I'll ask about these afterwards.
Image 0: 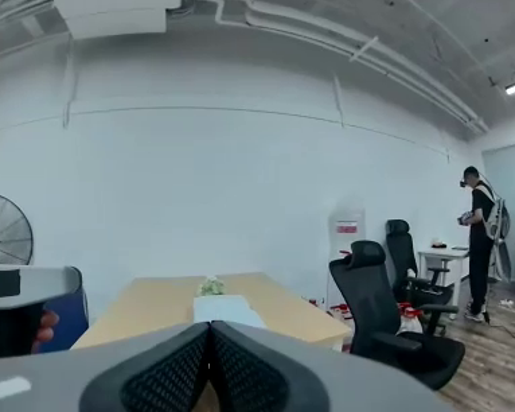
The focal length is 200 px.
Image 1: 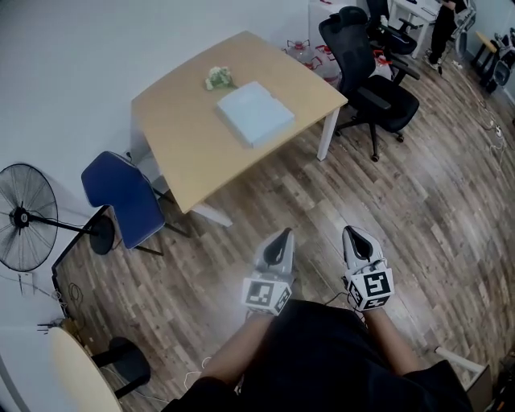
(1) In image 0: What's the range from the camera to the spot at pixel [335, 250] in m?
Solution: 1.8 meters
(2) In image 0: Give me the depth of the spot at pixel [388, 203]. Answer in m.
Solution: 2.1 meters
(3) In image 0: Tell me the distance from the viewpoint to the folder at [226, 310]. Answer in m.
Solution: 0.7 meters
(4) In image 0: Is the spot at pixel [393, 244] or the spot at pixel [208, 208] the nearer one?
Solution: The spot at pixel [208, 208]
